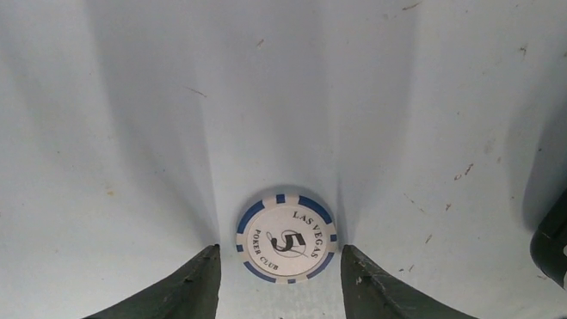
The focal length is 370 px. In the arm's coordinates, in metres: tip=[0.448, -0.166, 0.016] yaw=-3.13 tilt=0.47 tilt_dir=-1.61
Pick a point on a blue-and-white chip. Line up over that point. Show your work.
Blue-and-white chip: pixel (286, 230)
Where the gripper would land: (280, 253)
Error right in the image ≈ 0.002 m
Error up in the image ≈ 0.011 m
Image right, in the arm's axes = (cos(yaw), sin(yaw)) = (cos(-3.13), sin(-3.13)) = (-1.000, -0.012)
Image up, in the arm's axes = (-sin(yaw), cos(yaw)) = (0.012, -1.000)
Move = error right * image right + error up * image up = 0.002 * (-1.000, -0.012) + 0.011 * (0.012, -1.000) = (-0.002, -0.011) m
Target = tip + move = (0.448, -0.166) + (-0.002, -0.011) = (0.446, -0.177) m
Length of the move = sqrt((-0.002)^2 + (-0.011)^2) = 0.011 m
Lined up already (within 0.02 m)? 0.011 < 0.02, so yes
